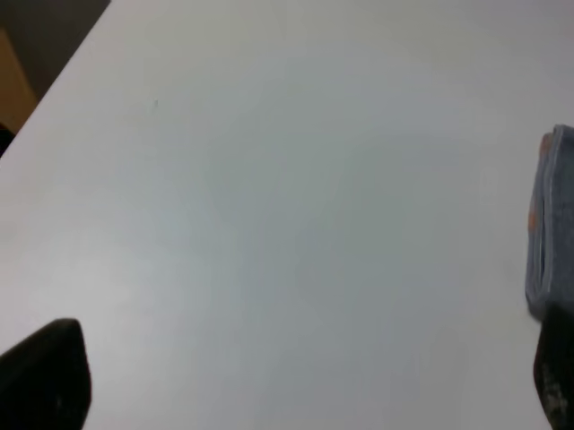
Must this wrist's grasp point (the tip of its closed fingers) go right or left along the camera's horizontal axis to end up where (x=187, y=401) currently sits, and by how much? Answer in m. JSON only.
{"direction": "left", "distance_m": 0.062}

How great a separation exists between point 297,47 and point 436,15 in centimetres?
13.9

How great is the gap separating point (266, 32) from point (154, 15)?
0.307ft

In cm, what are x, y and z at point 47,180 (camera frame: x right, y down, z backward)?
(-16.4, -2.5, -36.9)

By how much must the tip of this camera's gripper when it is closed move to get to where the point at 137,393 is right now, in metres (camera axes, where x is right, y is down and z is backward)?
(-0.090, 0.069, -0.185)

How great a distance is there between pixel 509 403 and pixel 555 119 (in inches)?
9.50

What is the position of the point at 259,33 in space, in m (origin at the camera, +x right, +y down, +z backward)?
(-0.027, -0.156, -0.463)

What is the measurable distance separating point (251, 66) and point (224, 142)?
80mm

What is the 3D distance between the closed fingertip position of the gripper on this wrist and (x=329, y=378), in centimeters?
22.2

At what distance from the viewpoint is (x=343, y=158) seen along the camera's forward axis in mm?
412

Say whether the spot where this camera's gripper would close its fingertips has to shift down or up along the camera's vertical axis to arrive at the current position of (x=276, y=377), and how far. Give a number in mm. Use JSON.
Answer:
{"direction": "down", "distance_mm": 66}

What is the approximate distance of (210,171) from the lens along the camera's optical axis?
0.39 m

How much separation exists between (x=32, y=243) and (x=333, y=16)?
312mm

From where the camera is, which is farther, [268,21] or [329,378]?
[268,21]

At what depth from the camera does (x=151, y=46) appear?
0.44m

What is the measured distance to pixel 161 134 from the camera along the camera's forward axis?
399 mm

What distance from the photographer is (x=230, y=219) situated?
374 mm

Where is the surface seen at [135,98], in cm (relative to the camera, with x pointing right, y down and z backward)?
(-11.7, -9.0, -41.2)

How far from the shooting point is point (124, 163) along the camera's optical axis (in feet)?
1.26

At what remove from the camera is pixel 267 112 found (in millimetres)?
423

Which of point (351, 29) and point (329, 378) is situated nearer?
point (329, 378)

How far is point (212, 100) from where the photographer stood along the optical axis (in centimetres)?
42.1

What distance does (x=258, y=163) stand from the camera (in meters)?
0.40

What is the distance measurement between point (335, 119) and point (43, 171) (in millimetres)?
216
